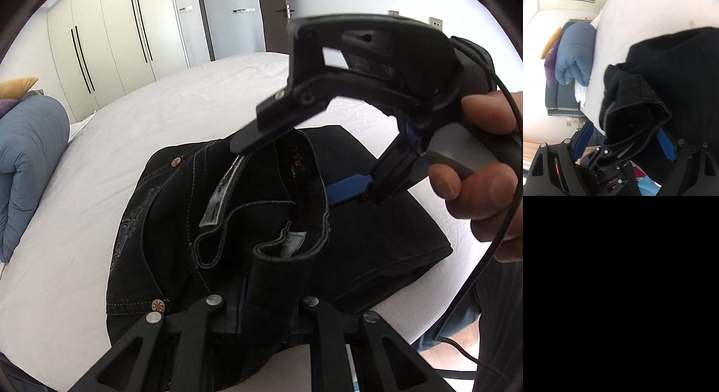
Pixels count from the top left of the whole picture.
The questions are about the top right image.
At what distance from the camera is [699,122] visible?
8.4 centimetres

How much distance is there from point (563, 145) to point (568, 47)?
0.892 m

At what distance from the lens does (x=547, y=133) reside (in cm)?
156.6

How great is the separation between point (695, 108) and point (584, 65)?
2.729 ft

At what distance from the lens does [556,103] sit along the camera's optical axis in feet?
4.611

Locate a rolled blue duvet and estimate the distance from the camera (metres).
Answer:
(576,54), 0.660 metres

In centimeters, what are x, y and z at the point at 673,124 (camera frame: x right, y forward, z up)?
(7.6, 11.7, -3.9)

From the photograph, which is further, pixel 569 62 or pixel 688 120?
pixel 569 62

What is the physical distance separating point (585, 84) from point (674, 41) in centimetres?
97.5

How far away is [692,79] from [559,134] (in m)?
2.330

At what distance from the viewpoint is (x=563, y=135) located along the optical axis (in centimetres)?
169.5

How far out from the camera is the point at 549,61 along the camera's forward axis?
727 mm

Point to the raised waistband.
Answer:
(635, 108)

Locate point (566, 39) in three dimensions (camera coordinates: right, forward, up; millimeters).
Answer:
(-560, 692, 590)

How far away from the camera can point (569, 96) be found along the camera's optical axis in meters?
1.458

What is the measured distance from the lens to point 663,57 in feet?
0.424

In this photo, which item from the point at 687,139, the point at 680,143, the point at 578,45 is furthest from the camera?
the point at 578,45

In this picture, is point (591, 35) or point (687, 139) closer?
point (687, 139)

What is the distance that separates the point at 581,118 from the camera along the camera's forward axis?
5.508 ft
